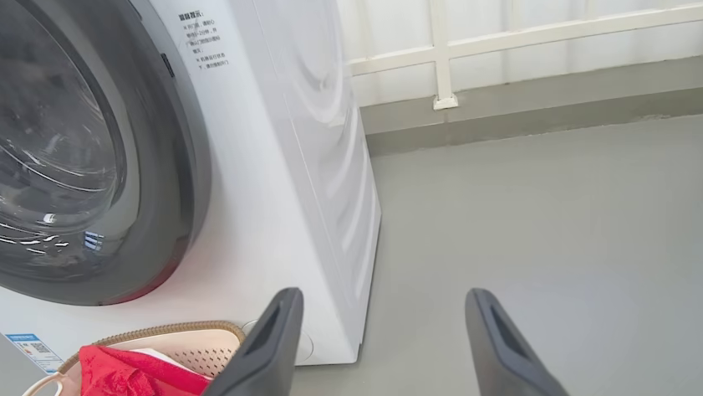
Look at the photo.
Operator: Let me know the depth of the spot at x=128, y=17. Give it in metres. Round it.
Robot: The camera is 0.32 metres from the spot at x=128, y=17.
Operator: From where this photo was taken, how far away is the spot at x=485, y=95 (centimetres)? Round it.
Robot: Close to 110 centimetres.
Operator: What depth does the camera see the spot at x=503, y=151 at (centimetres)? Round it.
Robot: Its depth is about 100 centimetres.
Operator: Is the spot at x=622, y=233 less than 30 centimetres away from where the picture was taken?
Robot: nope
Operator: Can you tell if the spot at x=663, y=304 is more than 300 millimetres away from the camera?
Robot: yep
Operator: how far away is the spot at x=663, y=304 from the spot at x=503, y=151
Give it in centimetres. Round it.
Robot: 54 centimetres or so.
